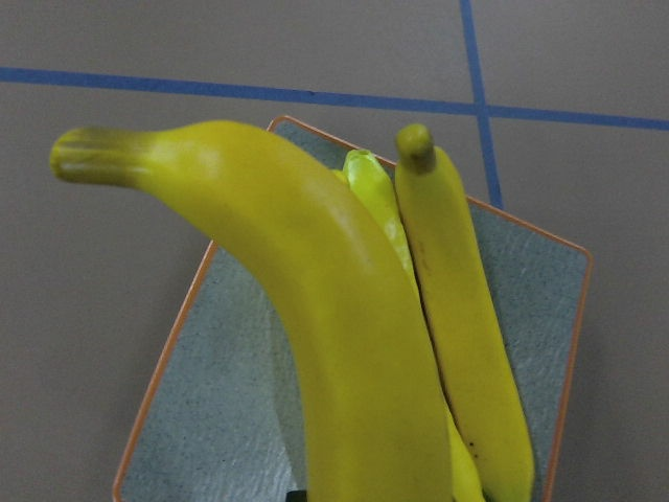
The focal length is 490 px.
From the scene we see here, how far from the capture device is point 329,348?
0.138 metres

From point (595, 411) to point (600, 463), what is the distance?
0.034 metres

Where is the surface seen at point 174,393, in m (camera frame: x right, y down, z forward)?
(-0.075, 0.066, 0.226)

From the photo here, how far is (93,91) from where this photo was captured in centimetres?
30.5

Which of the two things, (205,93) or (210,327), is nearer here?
(210,327)

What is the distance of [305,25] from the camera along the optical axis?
0.351 meters

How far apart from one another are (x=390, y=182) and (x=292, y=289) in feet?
0.425

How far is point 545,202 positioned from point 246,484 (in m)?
0.285

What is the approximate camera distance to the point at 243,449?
22.9 cm

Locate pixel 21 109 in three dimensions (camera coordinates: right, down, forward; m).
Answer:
(-0.190, -0.087, 0.293)

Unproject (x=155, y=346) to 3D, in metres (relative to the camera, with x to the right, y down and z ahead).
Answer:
(-0.103, 0.054, 0.280)

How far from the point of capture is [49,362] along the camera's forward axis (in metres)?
0.266

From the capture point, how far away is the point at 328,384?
0.138 metres

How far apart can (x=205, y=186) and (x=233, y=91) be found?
0.204m

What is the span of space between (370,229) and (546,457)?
194 millimetres

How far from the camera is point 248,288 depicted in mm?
246

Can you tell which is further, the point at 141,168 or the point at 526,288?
the point at 526,288

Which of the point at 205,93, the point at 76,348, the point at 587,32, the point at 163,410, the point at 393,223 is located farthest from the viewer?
the point at 587,32

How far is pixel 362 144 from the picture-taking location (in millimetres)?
340

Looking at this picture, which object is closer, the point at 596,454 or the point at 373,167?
the point at 373,167

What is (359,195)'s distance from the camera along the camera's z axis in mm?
249

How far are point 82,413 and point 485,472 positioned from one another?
21.5cm

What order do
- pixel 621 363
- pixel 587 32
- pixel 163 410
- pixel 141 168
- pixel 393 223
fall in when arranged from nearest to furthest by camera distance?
1. pixel 141 168
2. pixel 163 410
3. pixel 393 223
4. pixel 621 363
5. pixel 587 32
